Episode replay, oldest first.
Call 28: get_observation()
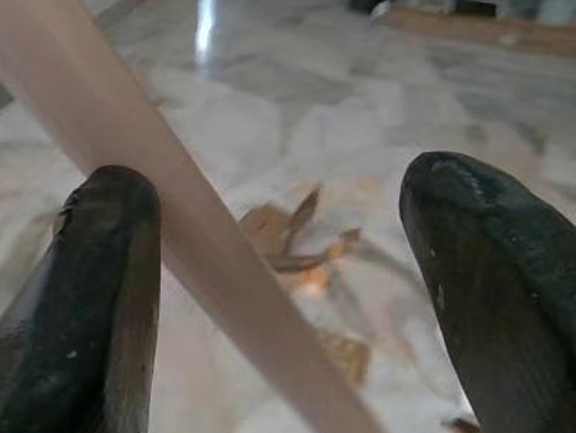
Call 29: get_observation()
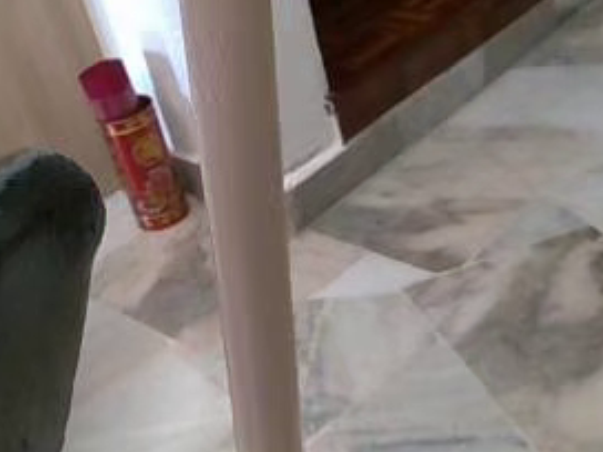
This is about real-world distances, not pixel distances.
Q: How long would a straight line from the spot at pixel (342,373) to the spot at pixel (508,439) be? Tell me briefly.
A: 255 mm or so.
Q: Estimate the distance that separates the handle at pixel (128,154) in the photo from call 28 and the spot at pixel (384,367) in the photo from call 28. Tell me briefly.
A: About 1026 mm, straight-line.
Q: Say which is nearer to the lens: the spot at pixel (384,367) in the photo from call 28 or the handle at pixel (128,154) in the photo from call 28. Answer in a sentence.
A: Pretty sure it's the handle at pixel (128,154) in the photo from call 28.
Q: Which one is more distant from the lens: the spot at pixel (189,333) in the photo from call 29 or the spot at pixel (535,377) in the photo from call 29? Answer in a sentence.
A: The spot at pixel (189,333) in the photo from call 29 sits farther back.
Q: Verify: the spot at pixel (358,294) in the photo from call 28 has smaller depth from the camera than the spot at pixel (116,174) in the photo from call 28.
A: No.
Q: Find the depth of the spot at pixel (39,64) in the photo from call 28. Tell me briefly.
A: About 85 mm from the camera.
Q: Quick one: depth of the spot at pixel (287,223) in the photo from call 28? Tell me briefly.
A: Looks like 1339 mm.
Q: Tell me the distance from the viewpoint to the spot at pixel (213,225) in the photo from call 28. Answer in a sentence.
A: I'd estimate 111 mm.
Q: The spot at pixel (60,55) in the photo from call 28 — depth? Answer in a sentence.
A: The depth is 85 mm.
